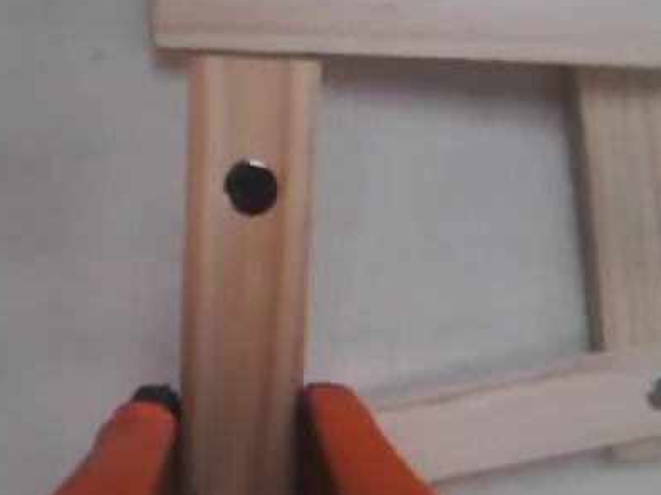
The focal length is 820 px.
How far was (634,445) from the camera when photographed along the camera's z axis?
19.6 centimetres

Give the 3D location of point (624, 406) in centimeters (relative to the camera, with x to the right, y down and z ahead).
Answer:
(6.1, 3.3, 18.2)

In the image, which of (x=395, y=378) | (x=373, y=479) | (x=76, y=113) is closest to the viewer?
(x=373, y=479)

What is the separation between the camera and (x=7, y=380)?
0.17 meters

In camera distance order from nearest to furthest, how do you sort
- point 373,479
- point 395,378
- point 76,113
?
point 373,479 → point 76,113 → point 395,378

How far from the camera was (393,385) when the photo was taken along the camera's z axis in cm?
18.5

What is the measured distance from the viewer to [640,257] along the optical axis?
0.18m

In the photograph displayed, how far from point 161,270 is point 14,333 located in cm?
3.4

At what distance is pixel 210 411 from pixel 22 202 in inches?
3.26

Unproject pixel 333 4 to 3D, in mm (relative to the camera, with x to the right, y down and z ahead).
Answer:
(0, -48, 164)

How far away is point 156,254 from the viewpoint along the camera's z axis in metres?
0.17

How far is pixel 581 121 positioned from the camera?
0.18 meters

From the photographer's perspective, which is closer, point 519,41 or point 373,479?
point 373,479

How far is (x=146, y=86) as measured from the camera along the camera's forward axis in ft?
0.55

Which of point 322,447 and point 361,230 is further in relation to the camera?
point 361,230

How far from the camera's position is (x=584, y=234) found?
0.19m

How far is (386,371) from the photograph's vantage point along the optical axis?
18.5 cm

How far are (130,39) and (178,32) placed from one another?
0.036ft

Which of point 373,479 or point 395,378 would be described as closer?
point 373,479

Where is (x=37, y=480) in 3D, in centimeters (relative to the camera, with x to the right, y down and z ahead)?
(-6.4, 5.1, 17.7)

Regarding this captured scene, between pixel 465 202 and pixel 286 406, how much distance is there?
0.287 feet

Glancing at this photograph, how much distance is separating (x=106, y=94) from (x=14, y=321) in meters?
0.05
